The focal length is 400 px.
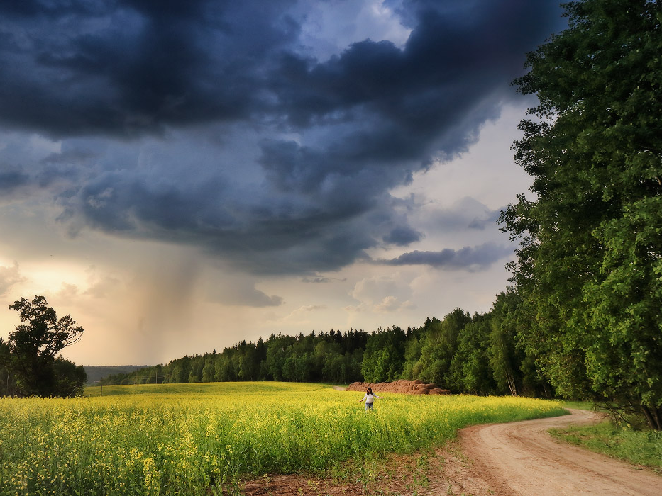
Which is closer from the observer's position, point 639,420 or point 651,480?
point 651,480

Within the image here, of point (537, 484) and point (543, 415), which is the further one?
point (543, 415)

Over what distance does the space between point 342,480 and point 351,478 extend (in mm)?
262

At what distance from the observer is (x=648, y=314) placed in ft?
45.4

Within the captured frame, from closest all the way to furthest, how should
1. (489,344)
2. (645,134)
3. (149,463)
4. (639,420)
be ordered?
(149,463)
(645,134)
(639,420)
(489,344)

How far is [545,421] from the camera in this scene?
92.9 ft

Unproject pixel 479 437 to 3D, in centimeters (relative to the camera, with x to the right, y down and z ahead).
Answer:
(689, 883, 1881)

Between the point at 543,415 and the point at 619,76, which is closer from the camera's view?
the point at 619,76

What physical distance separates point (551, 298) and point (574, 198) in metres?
4.52

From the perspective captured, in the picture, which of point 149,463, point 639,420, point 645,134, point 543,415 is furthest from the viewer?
point 543,415

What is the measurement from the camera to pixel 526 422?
27.2 meters

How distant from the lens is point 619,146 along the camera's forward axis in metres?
14.1

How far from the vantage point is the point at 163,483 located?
29.3 feet

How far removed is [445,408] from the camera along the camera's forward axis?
26.5 metres

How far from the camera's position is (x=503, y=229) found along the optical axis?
909 inches

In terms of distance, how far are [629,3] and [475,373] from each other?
224 feet

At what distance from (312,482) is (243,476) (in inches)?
74.6

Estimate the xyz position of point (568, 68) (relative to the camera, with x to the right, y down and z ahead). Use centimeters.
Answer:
(953, -722, 1627)

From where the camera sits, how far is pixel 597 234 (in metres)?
14.7

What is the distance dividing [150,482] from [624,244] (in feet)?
50.4

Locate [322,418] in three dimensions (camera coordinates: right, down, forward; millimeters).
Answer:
(-393, 7726, 18215)

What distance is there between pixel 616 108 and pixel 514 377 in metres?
63.9

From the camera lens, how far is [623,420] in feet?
65.5
